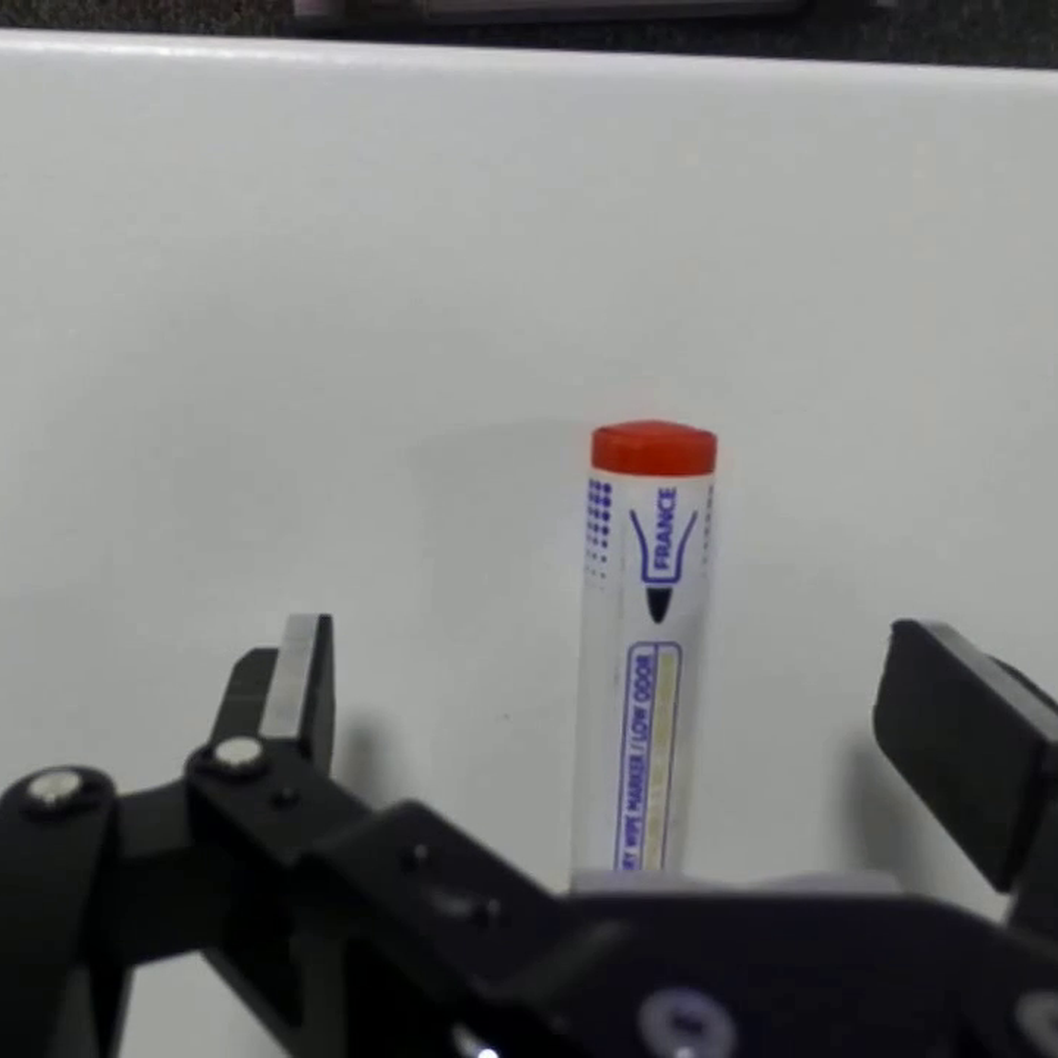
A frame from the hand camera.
the marker at [650, 457] width across	1.9 centimeters.
the marker at [650, 457] depth value	16.4 centimeters.
